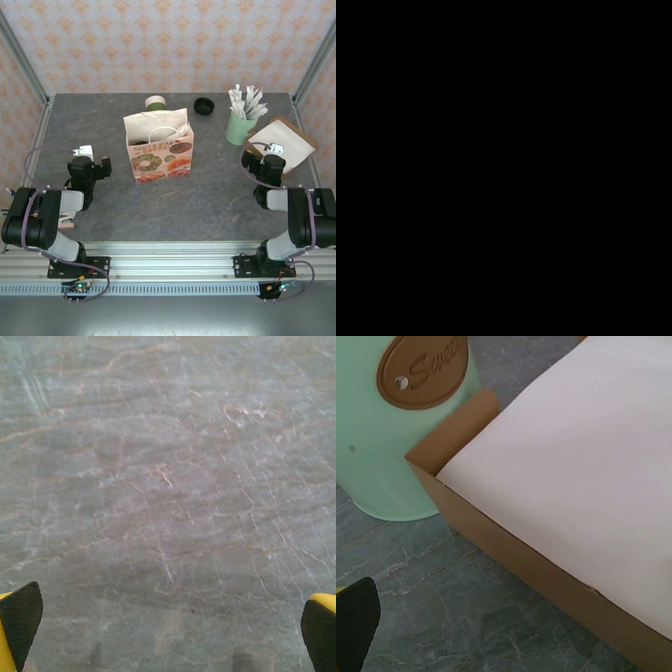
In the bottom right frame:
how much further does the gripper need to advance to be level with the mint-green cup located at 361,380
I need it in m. 0.067
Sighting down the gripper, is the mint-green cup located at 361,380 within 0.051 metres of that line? No
